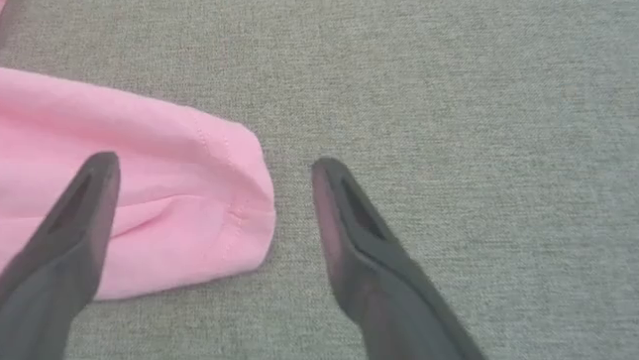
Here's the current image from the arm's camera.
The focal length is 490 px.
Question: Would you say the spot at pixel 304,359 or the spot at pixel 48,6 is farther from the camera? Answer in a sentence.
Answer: Between the spot at pixel 48,6 and the spot at pixel 304,359, the one that lies farther from the camera is the spot at pixel 48,6.

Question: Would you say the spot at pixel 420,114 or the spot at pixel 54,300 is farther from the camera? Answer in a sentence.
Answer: Between the spot at pixel 54,300 and the spot at pixel 420,114, the one that lies farther from the camera is the spot at pixel 420,114.

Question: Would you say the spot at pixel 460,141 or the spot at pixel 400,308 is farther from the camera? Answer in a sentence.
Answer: Between the spot at pixel 400,308 and the spot at pixel 460,141, the one that lies farther from the camera is the spot at pixel 460,141.

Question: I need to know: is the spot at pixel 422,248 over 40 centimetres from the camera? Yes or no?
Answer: No

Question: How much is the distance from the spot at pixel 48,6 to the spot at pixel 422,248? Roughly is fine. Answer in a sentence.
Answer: A string stretched from the spot at pixel 48,6 to the spot at pixel 422,248 would measure 21 centimetres.

